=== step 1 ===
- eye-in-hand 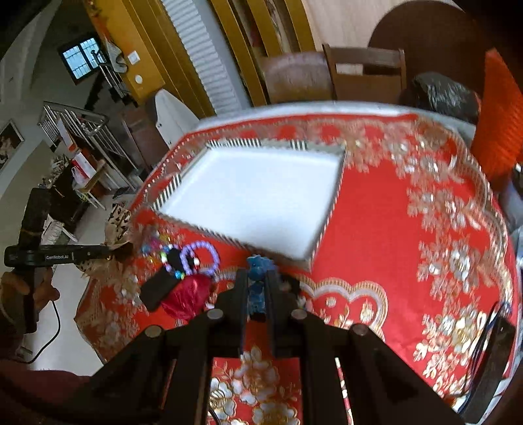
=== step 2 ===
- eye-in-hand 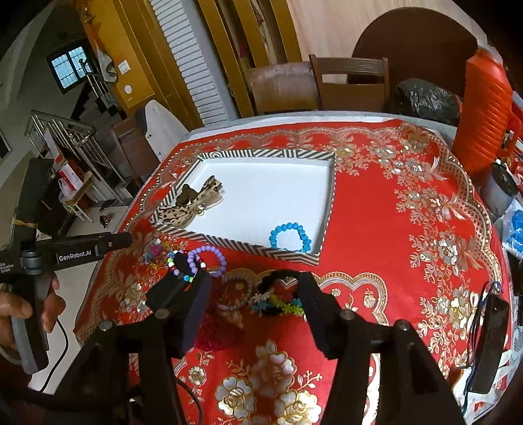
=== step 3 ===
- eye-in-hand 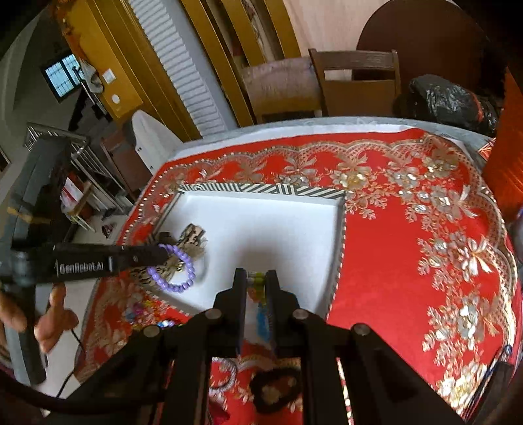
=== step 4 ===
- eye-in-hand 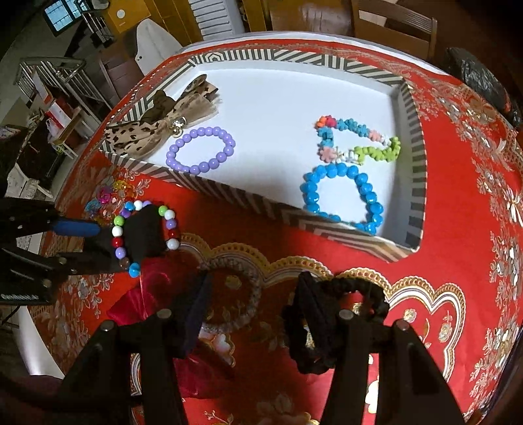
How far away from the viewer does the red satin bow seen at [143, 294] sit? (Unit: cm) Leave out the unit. 11.7
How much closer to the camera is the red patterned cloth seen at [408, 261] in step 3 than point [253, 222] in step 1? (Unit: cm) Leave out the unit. 10.9
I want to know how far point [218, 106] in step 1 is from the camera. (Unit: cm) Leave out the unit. 112.5
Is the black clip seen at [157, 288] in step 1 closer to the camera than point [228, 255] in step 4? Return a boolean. False
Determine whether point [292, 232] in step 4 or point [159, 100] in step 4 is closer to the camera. point [292, 232] in step 4
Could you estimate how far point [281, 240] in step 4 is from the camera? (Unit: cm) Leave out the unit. 14.1
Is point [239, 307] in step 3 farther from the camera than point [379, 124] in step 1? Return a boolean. False
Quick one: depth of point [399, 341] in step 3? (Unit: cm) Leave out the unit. 15.9
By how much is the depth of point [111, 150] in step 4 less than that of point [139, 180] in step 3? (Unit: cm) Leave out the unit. 84.0
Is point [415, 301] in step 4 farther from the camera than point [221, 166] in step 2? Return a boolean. False
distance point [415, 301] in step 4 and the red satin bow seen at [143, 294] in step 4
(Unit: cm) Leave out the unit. 19.6
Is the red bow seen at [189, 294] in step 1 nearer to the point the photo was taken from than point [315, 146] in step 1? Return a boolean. True
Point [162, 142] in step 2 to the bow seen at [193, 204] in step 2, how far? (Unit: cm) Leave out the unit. 80.0
